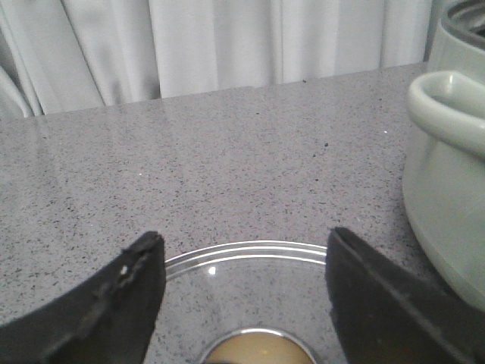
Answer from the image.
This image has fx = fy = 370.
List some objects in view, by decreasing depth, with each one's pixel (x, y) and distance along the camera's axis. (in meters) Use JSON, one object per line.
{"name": "glass pot lid", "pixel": [214, 293], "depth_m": 0.225}
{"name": "light green pot", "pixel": [444, 182], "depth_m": 0.179}

